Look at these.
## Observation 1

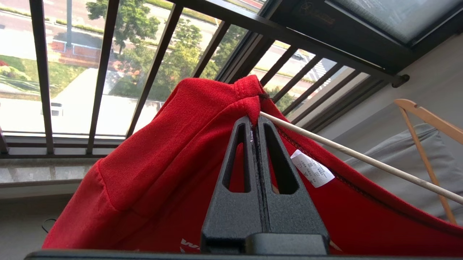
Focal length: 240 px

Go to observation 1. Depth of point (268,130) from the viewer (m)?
~0.125m
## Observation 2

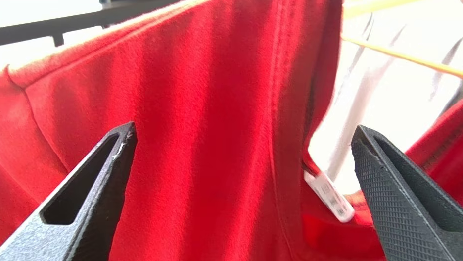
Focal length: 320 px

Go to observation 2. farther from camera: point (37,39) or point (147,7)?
point (147,7)
